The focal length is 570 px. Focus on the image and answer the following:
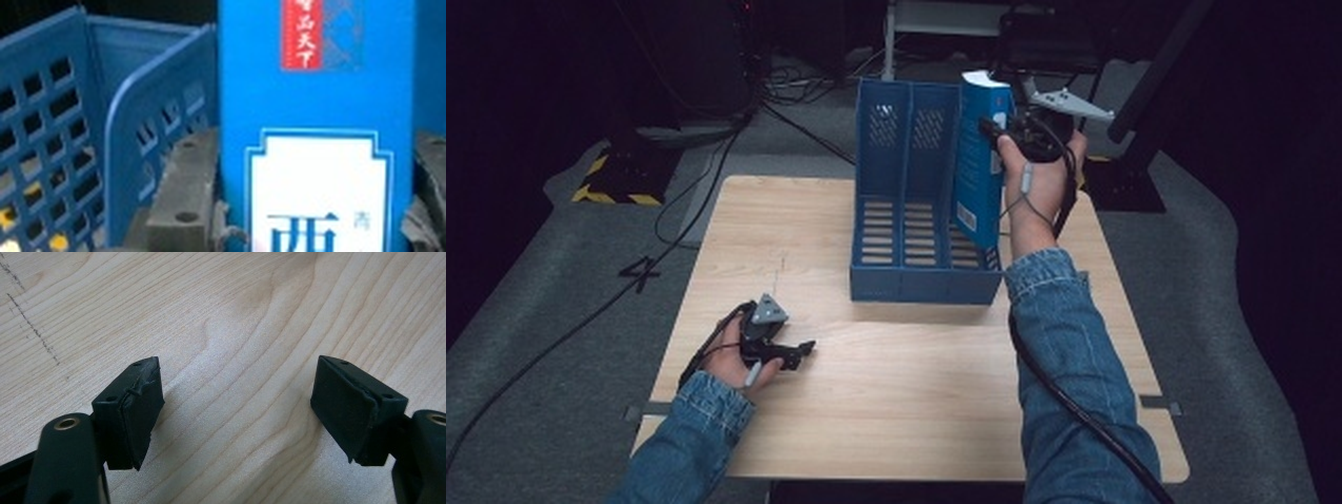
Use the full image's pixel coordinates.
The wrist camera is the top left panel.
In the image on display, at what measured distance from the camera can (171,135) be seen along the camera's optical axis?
0.257 metres

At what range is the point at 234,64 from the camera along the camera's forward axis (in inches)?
3.45

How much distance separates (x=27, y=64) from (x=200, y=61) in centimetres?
8.7

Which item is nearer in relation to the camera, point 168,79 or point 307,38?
point 307,38

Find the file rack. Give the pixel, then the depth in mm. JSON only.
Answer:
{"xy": [46, 172], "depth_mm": 307}

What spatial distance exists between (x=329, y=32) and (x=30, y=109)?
23.4 centimetres

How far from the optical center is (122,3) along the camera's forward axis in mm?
1489

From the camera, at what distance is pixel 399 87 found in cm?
8.4

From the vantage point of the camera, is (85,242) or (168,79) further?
(85,242)

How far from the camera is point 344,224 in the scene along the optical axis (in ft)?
0.287

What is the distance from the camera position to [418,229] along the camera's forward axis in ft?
0.275

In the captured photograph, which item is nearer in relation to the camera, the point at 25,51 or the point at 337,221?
the point at 337,221

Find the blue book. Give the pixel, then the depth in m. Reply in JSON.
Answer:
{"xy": [321, 211], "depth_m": 0.088}

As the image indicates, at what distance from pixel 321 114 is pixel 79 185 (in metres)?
0.275

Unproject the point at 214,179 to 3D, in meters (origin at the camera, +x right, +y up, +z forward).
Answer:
(-0.001, -0.008, 0.087)

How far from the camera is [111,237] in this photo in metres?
0.230

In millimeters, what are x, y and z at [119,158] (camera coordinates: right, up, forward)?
(-40, -13, 226)

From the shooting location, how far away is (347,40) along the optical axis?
0.278 feet
